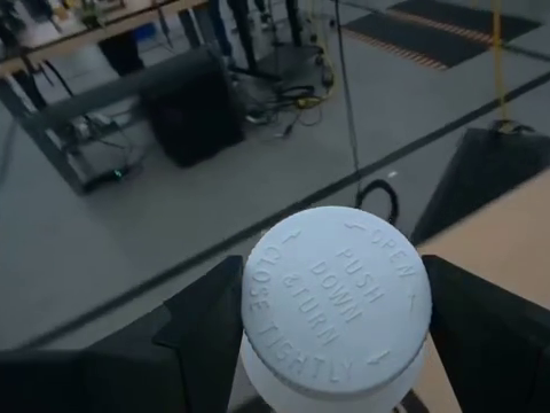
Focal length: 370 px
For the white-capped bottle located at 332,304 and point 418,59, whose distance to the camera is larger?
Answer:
point 418,59
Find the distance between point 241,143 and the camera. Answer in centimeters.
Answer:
241.7
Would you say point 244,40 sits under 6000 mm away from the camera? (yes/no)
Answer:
yes
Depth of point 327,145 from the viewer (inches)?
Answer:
85.2
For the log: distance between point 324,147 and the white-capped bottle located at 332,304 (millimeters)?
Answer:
2122
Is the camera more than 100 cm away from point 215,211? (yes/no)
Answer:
yes
